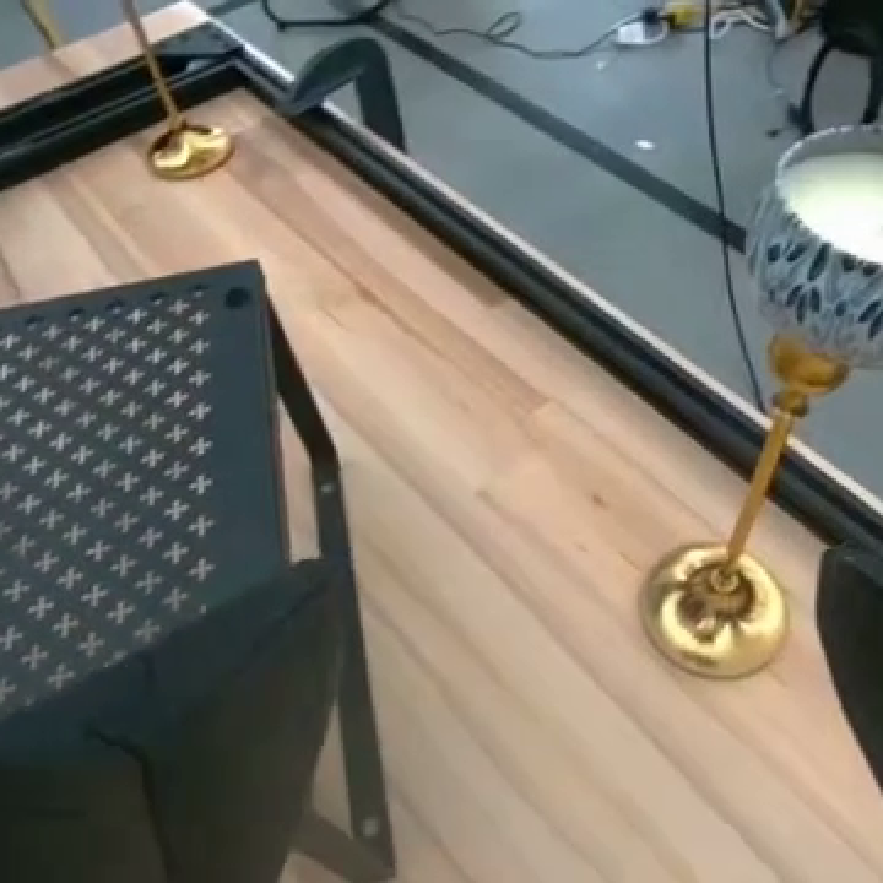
Which way should the gripper drift, right or left, to bump into the candle?
=> Right.
If this picture were projected onto a screen, which side would the candle be on for the audience in front: right or left?
=> Right.
